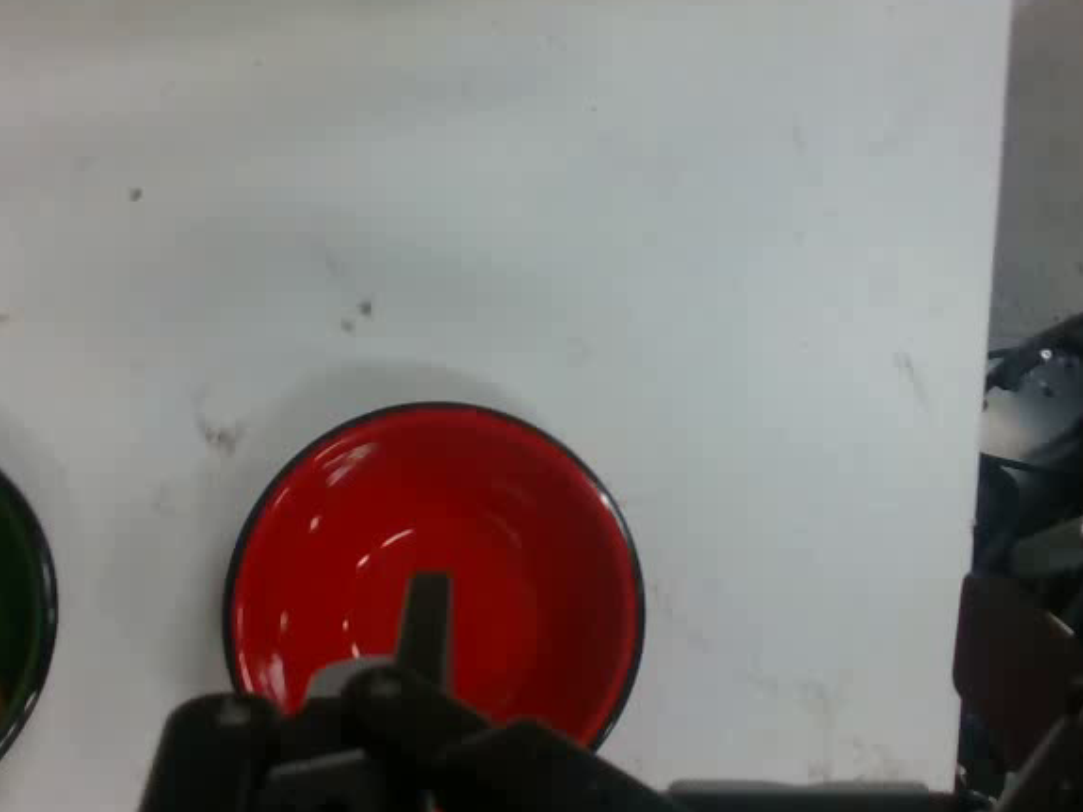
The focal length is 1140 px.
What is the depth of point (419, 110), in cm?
53.0
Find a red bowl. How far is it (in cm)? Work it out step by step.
Location: (458, 490)
Endpoints: (237, 542), (641, 588)
Apparent span = √((641 - 237)² + (588 - 542)²) = 407 px
Real span ≈ 15.0 cm
Depth = focal length × real span / apparent span = 1140 × 15.0 / 407 = 42.0 cm
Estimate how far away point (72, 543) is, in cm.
47.6
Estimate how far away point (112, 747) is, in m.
0.46
